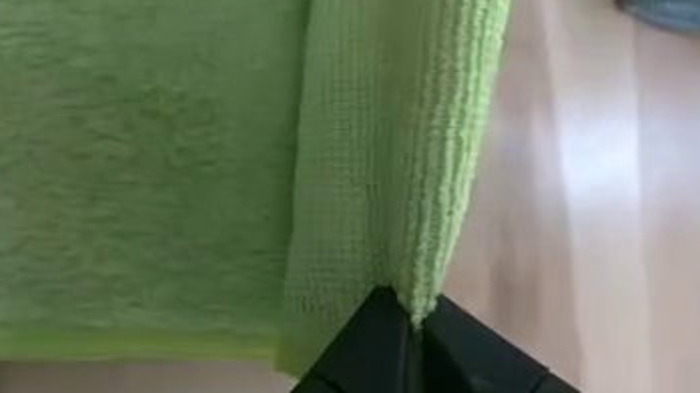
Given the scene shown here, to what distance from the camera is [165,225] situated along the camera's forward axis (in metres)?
0.12

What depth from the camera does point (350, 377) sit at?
72 millimetres

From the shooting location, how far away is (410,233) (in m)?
0.10

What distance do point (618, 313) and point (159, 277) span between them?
0.448ft

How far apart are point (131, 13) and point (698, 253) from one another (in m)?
0.19

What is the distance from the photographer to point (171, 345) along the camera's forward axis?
122 millimetres

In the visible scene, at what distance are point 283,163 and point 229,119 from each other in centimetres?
1.4

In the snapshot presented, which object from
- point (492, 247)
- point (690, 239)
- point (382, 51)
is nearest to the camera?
point (382, 51)

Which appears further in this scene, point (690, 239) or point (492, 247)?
point (690, 239)

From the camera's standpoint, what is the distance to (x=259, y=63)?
0.13 metres

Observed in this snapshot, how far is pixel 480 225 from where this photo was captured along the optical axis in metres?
0.17

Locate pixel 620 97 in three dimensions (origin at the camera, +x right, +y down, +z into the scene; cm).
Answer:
(8.2, -3.0, 19.5)

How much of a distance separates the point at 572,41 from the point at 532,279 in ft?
0.23

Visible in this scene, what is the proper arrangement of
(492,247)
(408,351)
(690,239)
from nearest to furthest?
(408,351) → (492,247) → (690,239)

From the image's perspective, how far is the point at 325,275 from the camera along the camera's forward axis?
0.11 meters

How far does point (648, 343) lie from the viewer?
19.8 cm

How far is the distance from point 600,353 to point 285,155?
116mm

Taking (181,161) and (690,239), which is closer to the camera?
(181,161)

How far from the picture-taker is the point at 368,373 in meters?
0.07

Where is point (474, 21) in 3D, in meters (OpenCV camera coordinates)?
(0.020, -0.028, 0.105)

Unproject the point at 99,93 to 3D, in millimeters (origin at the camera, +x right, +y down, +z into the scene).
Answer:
(-46, -19, 121)

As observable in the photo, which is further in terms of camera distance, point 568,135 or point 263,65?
point 568,135

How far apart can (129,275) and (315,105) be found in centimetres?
4.7
